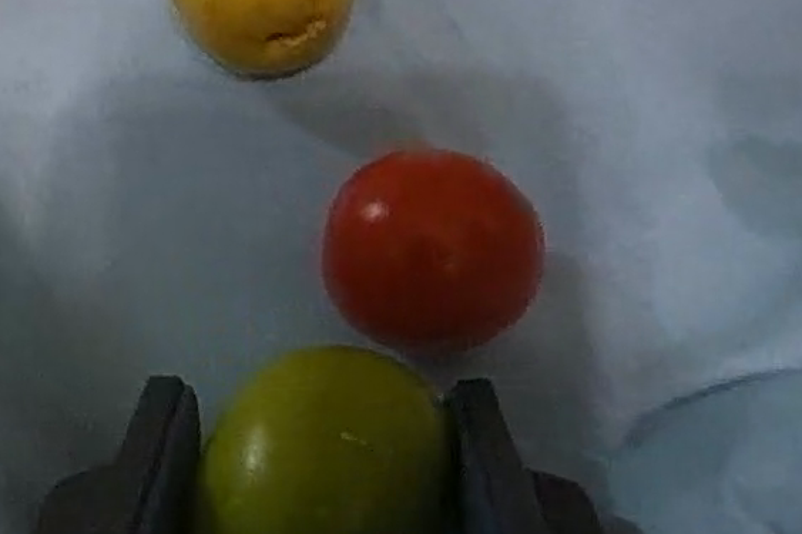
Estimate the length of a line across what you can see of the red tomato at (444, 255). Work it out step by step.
True size: about 3.2 cm
Opposite edges: (323, 225), (542, 280)
Size in pixels = sqrt((542 - 323)^2 + (280 - 225)^2) = 226 px
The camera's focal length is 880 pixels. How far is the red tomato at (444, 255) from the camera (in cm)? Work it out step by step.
Distance = focal length * true size / size in pixels = 880 * 3.2 / 226 = 12.5 cm
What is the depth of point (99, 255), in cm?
14.3
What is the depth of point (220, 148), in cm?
15.3
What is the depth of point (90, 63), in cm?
16.2
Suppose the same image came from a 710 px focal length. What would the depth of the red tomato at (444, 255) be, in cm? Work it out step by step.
Distance = focal length * true size / size in pixels = 710 * 3.2 / 226 = 10.1 cm
